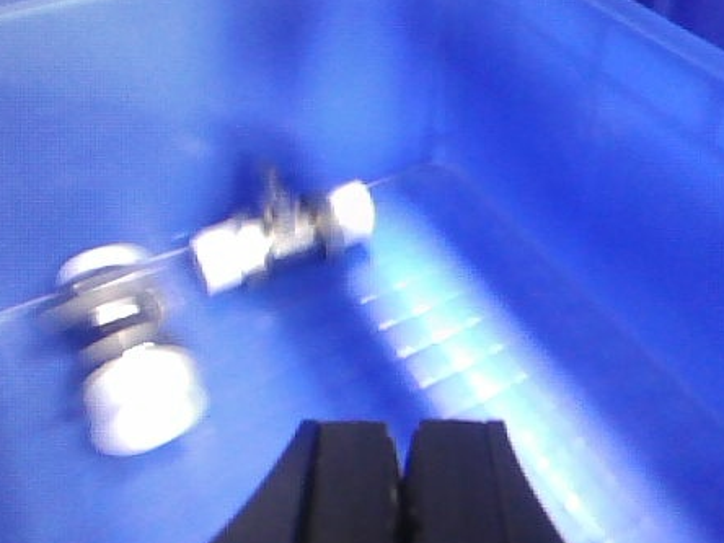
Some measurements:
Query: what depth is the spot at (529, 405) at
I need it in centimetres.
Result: 36.7 cm, roughly.
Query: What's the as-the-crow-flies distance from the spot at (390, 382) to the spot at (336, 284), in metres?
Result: Straight line: 0.067 m.
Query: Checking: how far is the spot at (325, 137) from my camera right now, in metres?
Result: The depth is 0.451 m.
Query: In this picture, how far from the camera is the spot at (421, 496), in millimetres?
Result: Depth: 91 mm.
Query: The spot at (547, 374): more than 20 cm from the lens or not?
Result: Yes
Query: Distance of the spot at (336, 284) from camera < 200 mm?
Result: No
